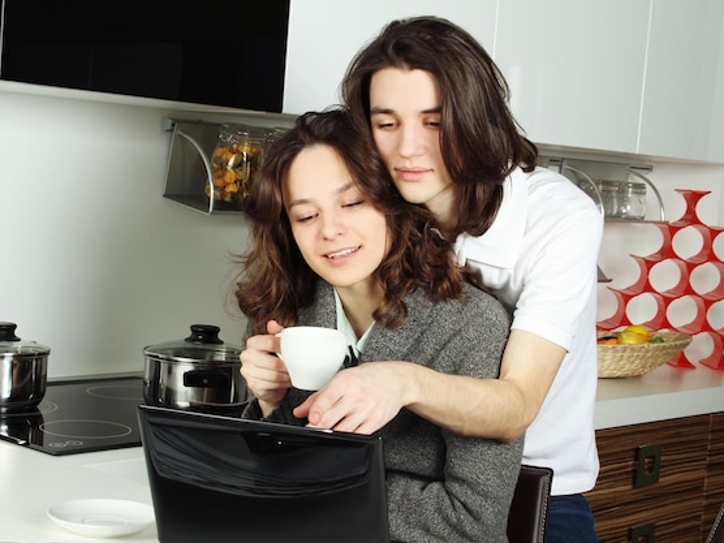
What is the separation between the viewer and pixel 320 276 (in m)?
1.73

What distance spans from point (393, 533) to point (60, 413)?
0.98 m

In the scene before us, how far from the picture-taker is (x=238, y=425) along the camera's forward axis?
1183mm

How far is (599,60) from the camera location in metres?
3.00

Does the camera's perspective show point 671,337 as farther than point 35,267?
Yes

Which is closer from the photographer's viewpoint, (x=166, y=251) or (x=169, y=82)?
(x=169, y=82)

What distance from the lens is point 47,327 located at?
99.8 inches

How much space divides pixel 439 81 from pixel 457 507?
575 millimetres

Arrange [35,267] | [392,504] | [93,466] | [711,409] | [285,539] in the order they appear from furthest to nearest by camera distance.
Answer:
[711,409]
[35,267]
[93,466]
[392,504]
[285,539]

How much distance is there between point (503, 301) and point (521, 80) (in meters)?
1.19

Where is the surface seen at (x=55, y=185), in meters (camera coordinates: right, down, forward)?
(-0.65, -0.18, 2.51)

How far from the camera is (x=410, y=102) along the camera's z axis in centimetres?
164

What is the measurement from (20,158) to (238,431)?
1.44 meters

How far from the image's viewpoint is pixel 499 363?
1560 millimetres

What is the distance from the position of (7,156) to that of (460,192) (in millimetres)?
1139

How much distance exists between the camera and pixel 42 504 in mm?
1556

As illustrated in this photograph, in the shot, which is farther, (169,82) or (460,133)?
(169,82)

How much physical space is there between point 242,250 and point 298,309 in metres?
1.15

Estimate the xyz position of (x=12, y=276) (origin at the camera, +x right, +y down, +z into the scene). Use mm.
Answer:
(-728, 11, 2458)

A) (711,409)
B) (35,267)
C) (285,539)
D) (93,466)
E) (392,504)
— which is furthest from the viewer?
(711,409)

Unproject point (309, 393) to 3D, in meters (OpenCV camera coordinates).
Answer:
(-0.08, 0.18, 1.70)

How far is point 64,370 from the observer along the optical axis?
2.58 m

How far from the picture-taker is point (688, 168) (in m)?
3.75
